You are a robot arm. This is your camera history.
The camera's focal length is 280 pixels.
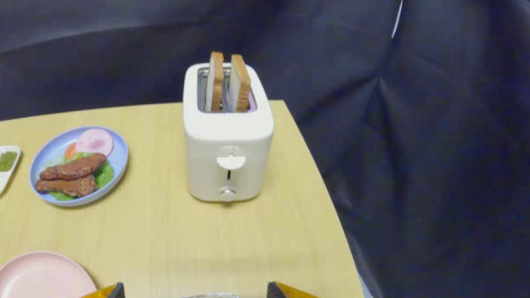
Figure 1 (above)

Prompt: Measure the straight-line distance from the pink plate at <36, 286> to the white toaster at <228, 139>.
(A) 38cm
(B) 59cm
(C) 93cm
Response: (A) 38cm

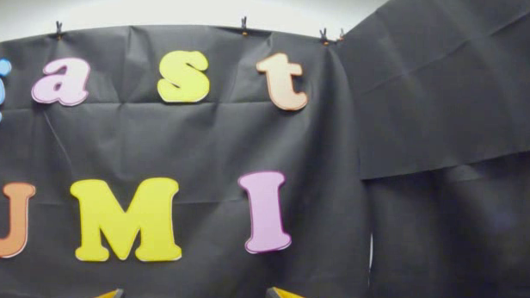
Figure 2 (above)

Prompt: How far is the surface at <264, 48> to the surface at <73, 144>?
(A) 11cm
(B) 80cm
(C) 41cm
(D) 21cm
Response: (B) 80cm

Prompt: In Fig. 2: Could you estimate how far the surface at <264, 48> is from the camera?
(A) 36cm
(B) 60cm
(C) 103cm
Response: (C) 103cm

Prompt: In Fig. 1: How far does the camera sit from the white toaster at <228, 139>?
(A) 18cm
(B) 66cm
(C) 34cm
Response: (C) 34cm

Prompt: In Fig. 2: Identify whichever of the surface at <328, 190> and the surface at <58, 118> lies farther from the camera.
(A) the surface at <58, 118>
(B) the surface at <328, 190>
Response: (B) the surface at <328, 190>

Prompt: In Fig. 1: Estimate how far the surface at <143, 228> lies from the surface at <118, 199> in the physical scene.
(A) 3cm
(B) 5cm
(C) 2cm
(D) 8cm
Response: (D) 8cm

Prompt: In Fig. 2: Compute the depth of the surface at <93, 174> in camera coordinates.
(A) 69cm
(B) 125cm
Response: (A) 69cm

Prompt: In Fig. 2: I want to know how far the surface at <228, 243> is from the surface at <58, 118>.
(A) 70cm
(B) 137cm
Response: (A) 70cm

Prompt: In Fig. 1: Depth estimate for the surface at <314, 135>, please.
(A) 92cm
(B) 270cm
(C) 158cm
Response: (A) 92cm

